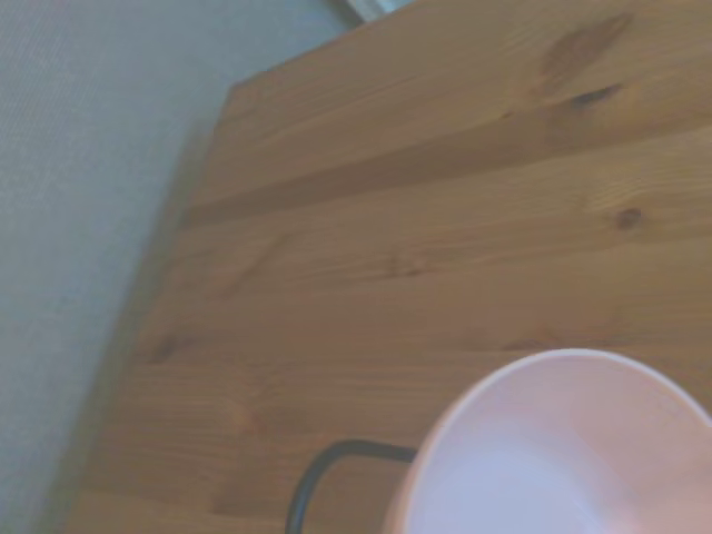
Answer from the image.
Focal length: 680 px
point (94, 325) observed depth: 616mm
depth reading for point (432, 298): 362mm
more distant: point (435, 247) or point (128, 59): Point (128, 59)
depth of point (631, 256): 300mm
